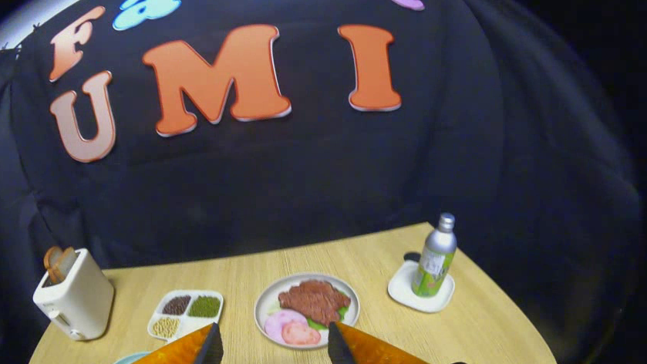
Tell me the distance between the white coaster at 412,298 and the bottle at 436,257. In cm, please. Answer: 13.3cm or so.
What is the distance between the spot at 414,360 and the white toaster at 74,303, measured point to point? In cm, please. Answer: Around 59.0cm.
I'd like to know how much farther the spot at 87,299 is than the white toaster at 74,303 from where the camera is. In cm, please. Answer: Looks like 4.7cm.
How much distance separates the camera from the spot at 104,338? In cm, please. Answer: Somewhere near 28.6cm.
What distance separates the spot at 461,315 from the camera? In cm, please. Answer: That's 38.2cm.
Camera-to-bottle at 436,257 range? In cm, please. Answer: About 38.8cm.
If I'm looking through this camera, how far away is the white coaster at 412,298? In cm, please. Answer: Estimated at 44.3cm.
